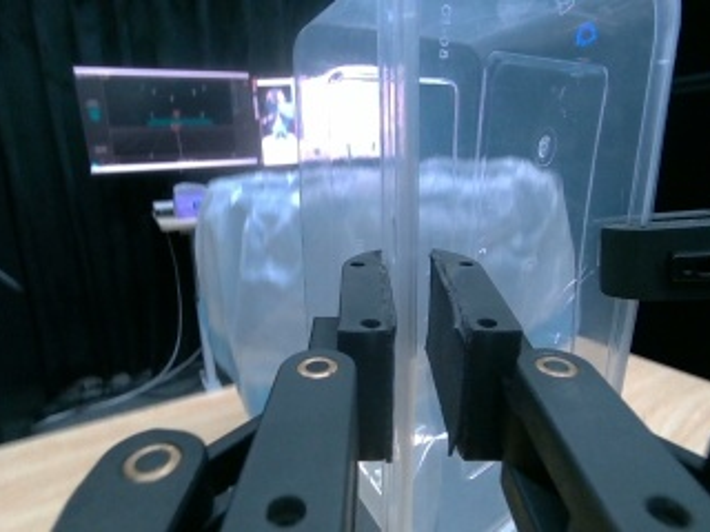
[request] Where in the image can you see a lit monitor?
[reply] (171, 118)
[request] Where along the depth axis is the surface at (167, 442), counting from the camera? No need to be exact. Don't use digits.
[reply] Fifty-seven millimetres.
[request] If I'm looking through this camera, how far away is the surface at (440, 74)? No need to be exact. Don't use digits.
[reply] One hundred eighty-one millimetres.
